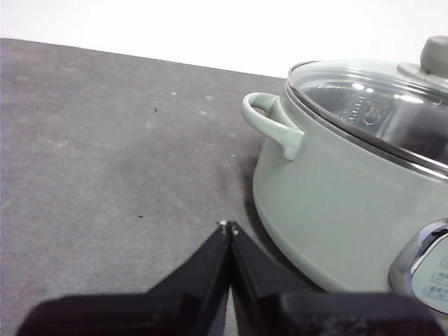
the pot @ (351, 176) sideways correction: Right: 7.8 cm
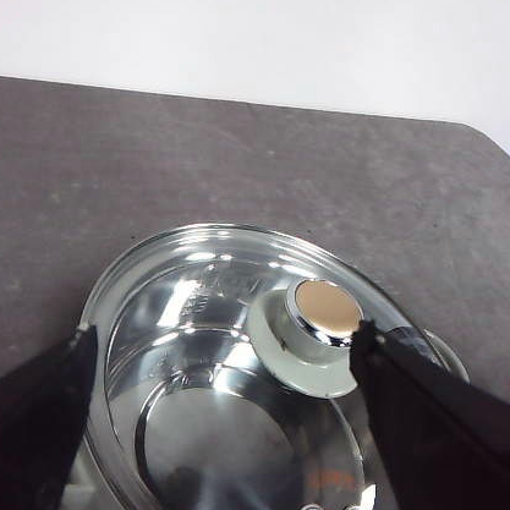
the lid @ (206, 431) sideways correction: Left: 1.6 cm
